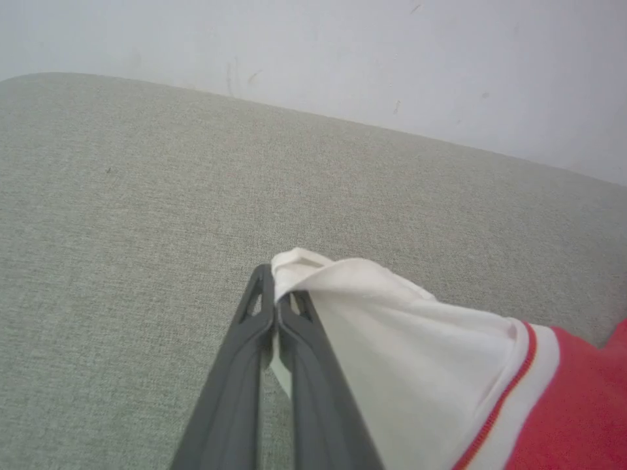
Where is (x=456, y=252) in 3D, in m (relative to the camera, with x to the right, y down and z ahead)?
(0.100, 0.013, 0.235)

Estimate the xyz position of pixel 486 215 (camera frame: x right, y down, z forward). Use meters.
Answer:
(0.143, -0.016, 0.276)

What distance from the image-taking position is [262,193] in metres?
0.23

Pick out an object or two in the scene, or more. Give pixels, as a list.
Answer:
- white sleeve (392,339)

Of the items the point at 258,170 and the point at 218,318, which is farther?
the point at 258,170

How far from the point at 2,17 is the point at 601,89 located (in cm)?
86.9

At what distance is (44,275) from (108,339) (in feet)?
0.17

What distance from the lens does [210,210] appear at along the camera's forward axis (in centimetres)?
20.8

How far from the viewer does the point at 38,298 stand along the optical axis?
14.2 cm

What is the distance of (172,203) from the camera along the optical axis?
0.672 ft

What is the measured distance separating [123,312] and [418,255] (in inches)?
7.14

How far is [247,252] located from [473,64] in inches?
17.96

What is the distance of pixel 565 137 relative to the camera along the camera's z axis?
54.6cm

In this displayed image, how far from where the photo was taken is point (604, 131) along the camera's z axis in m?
0.55

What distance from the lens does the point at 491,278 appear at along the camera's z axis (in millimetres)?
224

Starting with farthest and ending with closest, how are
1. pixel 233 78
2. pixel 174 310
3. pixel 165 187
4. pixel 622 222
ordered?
pixel 233 78, pixel 622 222, pixel 165 187, pixel 174 310

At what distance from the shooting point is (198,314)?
0.508 ft

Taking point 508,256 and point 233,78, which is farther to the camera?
point 233,78
